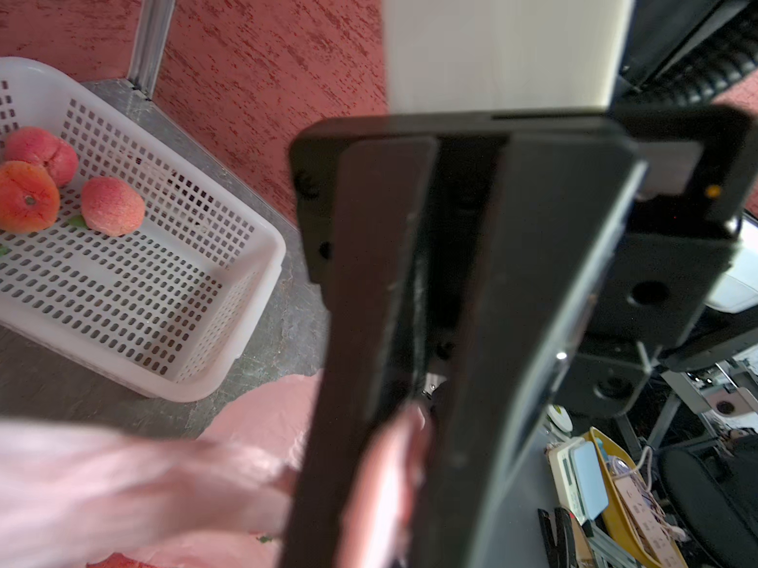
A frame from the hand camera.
What lateral offset separates the small peach at pixel [15, 192] from the gripper's fingertips? No need to be exact.

326 millimeters left

What lateral offset separates the white basket at pixel [144, 304] from the gripper's fingertips? No need to be exact.

244 millimeters left

What lateral offset separates the reddish peach at pixel [112, 203] from the gripper's fingertips? No need to be exact.

270 millimeters left

How far away along the pointing direction is the white basket at pixel [144, 304] from the gripper fingertips? No need to be exact.

282 millimeters

Robot, how far forward along the gripper's pointing direction is the small peach at pixel [15, 192] from your fingertips? No need to be exact.

264 millimeters

